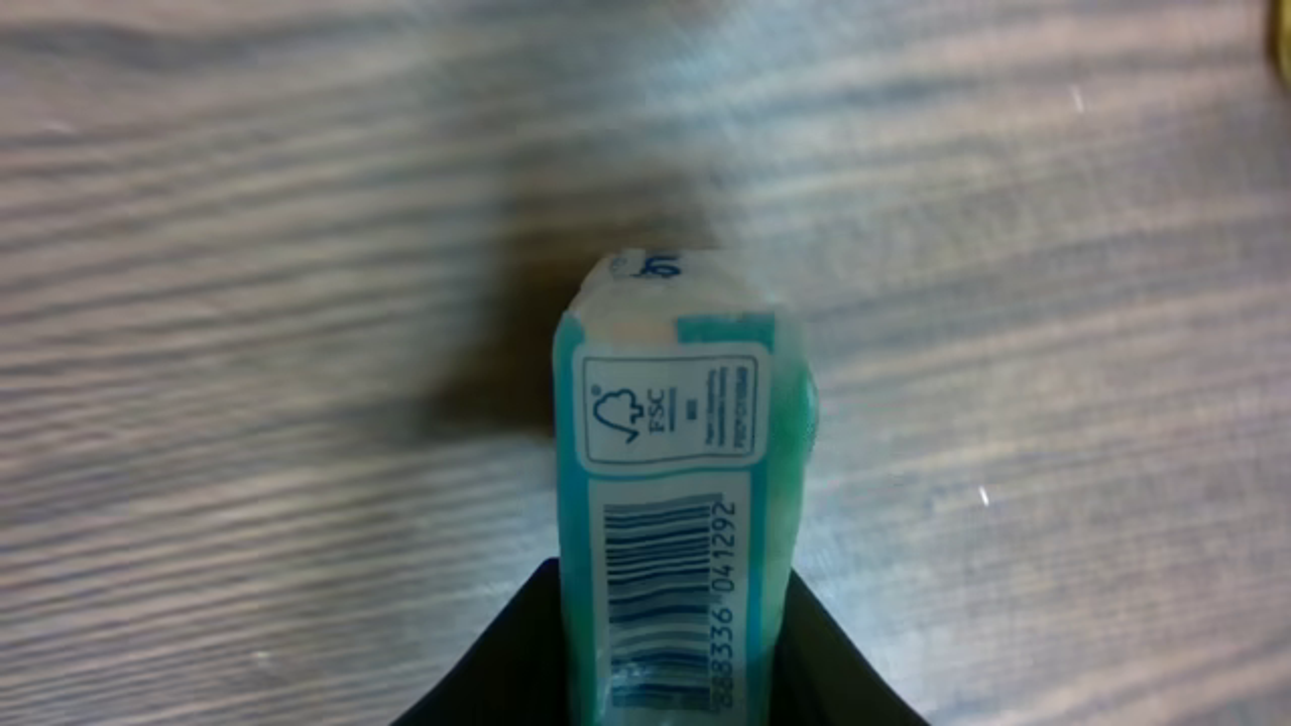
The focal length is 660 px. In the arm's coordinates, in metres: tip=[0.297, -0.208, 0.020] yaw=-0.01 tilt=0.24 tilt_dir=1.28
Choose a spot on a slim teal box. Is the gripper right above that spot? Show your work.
Slim teal box: pixel (686, 503)
Spot straight below the gripper: (640, 596)
Offset right in the picture ≈ 0.004 m
Offset up in the picture ≈ 0.025 m
Picture right, in the arm's axes = (cos(yaw), sin(yaw)) = (cos(-0.01), sin(-0.01)) = (1.000, -0.010)
Picture up, in the arm's axes = (-sin(yaw), cos(yaw)) = (0.010, 1.000)
Move = offset right · picture right + offset up · picture up = 0.004 · (1.000, -0.010) + 0.025 · (0.010, 1.000) = (0.004, 0.025) m
Goal = tip + move = (0.297, -0.208) + (0.004, 0.025) = (0.301, -0.183) m
Length of the move = √(0.004² + 0.025²) = 0.025 m
Lined up (within 0.02 m)? 0.025 ≥ 0.02, so no
